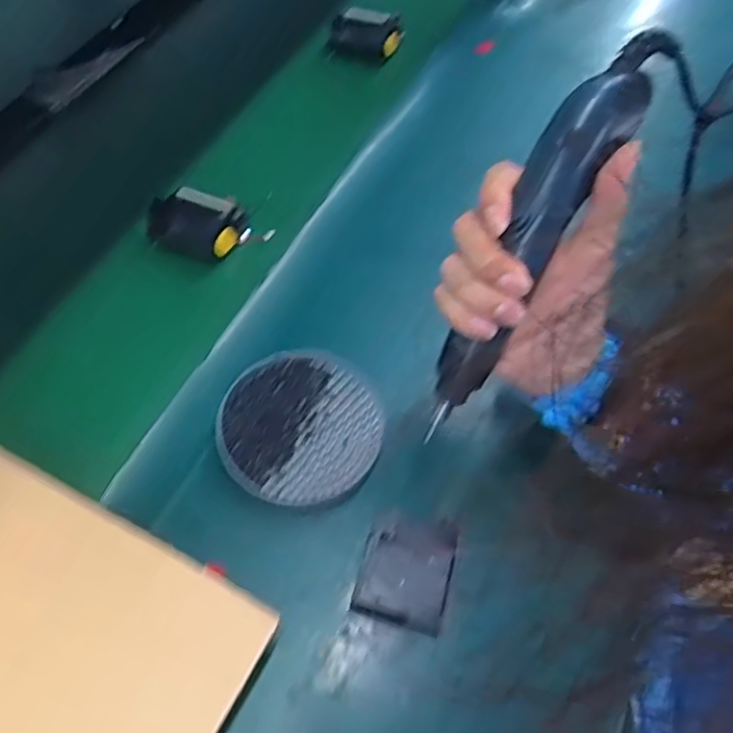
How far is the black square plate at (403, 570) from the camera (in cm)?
44.0
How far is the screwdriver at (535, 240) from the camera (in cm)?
36.3
